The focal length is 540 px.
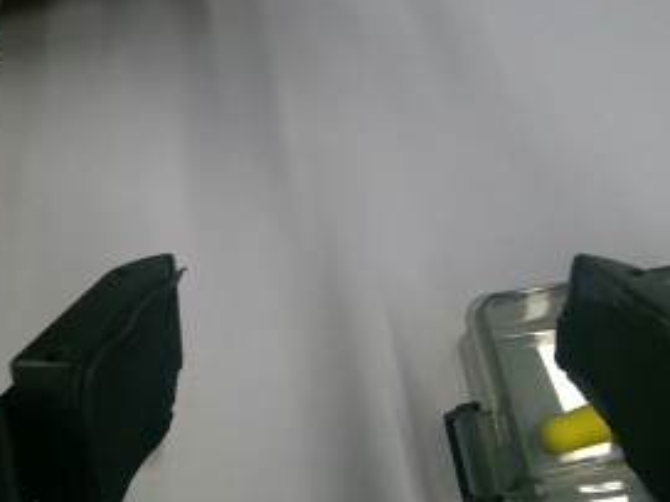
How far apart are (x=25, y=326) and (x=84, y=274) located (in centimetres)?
2.6

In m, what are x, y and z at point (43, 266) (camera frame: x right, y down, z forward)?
(-0.108, 0.006, 0.195)

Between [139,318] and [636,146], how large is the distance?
20.7 centimetres

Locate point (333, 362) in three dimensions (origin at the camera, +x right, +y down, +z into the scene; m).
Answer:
(-0.001, 0.038, 0.180)

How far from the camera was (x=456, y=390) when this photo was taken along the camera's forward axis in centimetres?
17.6

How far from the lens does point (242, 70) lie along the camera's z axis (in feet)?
0.753

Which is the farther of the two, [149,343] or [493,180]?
[493,180]

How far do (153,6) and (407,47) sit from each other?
11.9 centimetres

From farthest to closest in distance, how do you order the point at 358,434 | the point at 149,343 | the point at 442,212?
the point at 442,212, the point at 358,434, the point at 149,343

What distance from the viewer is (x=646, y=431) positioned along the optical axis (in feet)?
0.252

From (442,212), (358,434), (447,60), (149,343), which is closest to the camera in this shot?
(149,343)

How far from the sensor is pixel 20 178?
0.690 feet

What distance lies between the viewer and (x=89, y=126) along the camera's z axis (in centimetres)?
21.9

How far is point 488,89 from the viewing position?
0.224 metres

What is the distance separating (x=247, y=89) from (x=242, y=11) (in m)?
0.046

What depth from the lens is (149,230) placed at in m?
0.200

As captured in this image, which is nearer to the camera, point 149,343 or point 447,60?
point 149,343

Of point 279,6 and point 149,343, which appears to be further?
point 279,6

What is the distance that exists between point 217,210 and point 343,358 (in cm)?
7.4

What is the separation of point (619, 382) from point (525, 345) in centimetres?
9.9

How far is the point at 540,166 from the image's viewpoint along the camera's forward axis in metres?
0.209

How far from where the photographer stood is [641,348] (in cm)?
7.8

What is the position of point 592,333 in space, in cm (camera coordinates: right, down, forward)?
(4.3, 1.4, 9.0)
